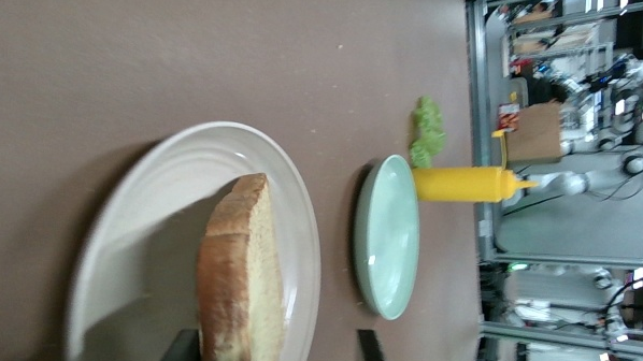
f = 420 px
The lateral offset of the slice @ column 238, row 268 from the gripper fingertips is 1.3 centimetres to the left.
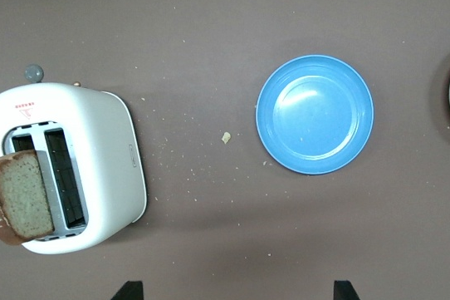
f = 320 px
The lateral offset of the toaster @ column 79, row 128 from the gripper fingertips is 21.8 centimetres to the left.
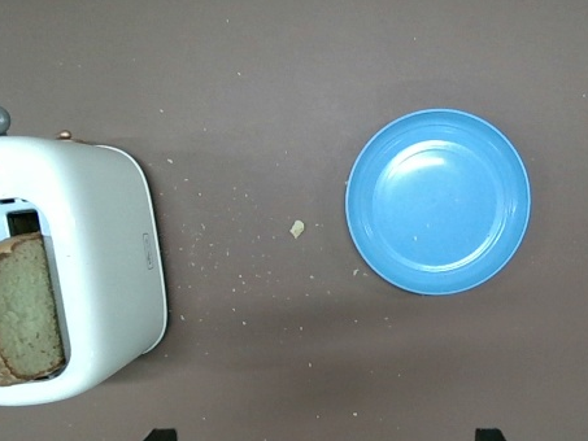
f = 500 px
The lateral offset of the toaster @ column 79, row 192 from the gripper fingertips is 22.1 centimetres to the left.
